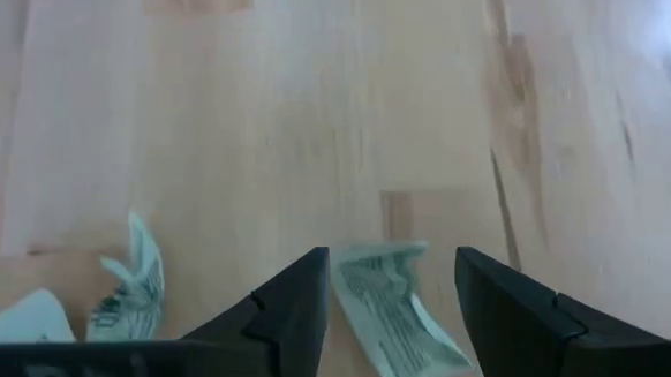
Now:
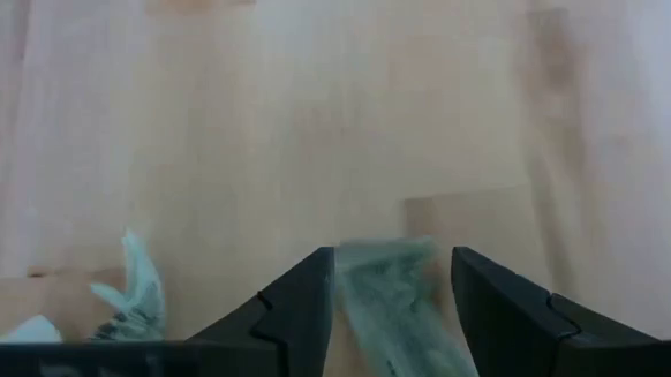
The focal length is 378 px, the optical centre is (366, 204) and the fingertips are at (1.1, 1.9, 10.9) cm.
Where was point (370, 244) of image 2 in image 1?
[363, 239]
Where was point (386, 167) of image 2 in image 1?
[372, 167]
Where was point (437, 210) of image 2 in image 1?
[413, 203]
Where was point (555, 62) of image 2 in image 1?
[517, 80]
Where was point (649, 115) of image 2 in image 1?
[594, 131]
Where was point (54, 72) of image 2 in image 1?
[55, 65]
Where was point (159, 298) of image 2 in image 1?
[161, 275]
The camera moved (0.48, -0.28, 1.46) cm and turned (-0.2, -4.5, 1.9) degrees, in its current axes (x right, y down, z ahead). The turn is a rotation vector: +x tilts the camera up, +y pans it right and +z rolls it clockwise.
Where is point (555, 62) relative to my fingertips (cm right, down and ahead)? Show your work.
Same point in image 1: (517, 80)
Lens distortion: small
Corrected for the turn = (517, 80) rotated by (0.2, 4.5, -1.9) degrees = (548, 69)
Shift in x = 548 - 555 = -7 px, too small to triangulate
Estimated depth ≈ 12.8 cm
Right of the camera = (x - centre x) × depth / focal length = (555 - 366) × 12.8 / 378 = 6.4 cm
Down from the camera = (y - centre y) × depth / focal length = (62 - 204) × 12.8 / 378 = -4.8 cm
Offset = (right, down, depth) - fingertips = (6.4, -4.8, 12.8) - (1.1, 1.9, 10.9) = (5.3, -6.7, 1.9) cm
Between the fingers? no
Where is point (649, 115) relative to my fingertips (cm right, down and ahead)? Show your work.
Same point in image 1: (594, 131)
Lens distortion: small, but the point shifts too little to triangulate reliably
Estimated depth ≈ 12.2 cm
Right of the camera ≈ 9.3 cm
Down from the camera ≈ -2.9 cm
Offset = (right, down, depth) - fingertips = (9.3, -2.9, 12.2) - (1.1, 1.9, 10.9) = (8.2, -4.8, 1.3) cm
Between the fingers? no
